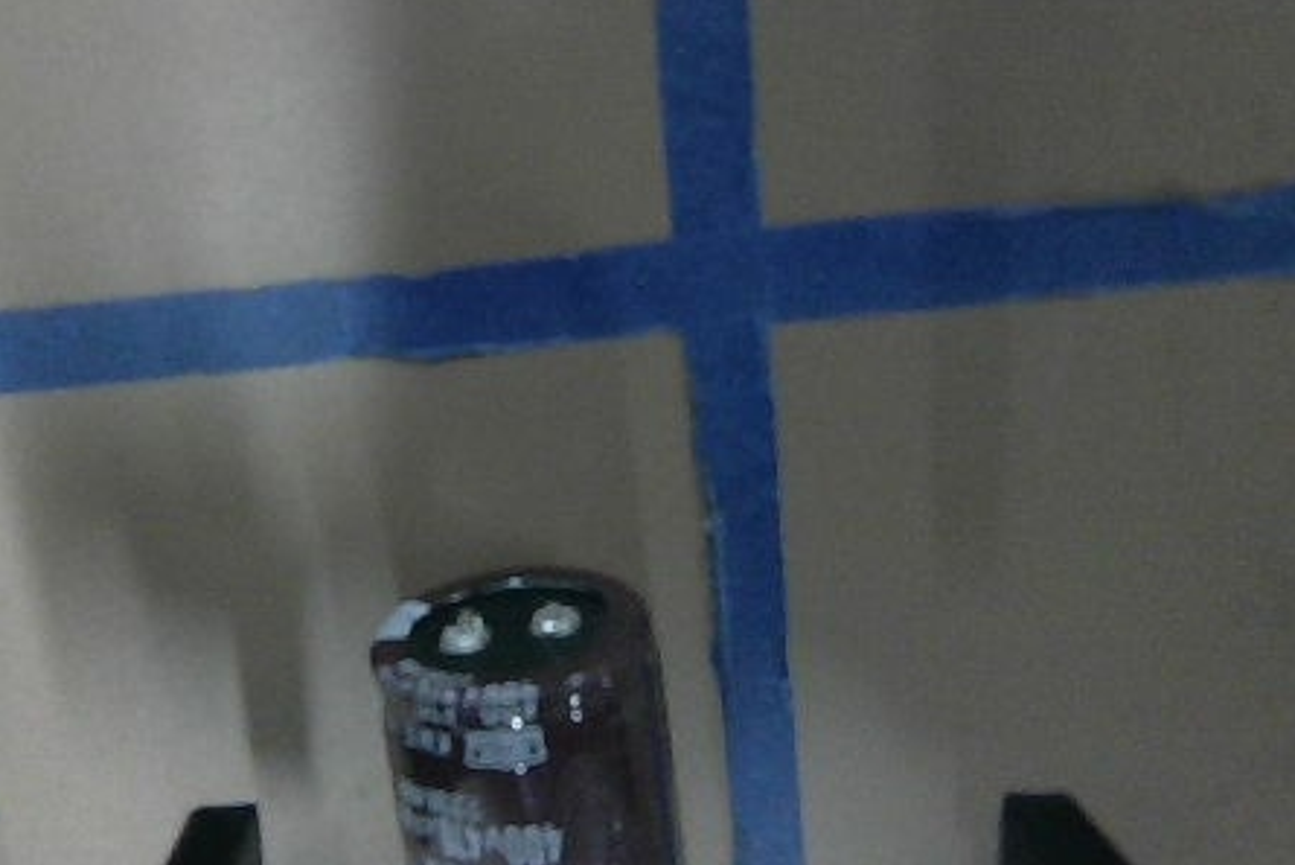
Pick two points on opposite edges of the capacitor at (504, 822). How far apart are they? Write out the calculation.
Real size ≈ 3.0 cm
Edge pixels: (402, 835), (674, 802)
Size in pixels = √((674 − 402)² + (835 − 802)²) = 274 px
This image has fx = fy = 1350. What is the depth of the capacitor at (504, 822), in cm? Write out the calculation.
Distance from the camera = focal length × real size / size in pixels = 1350 × 3.0 / 274 = 14.8 cm
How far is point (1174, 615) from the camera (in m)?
0.157
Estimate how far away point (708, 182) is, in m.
0.147
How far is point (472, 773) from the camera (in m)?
0.137
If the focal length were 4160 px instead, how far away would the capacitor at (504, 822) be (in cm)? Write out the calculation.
Distance from the camera = focal length × real size / size in pixels = 4160 × 3.0 / 274 = 45.5 cm
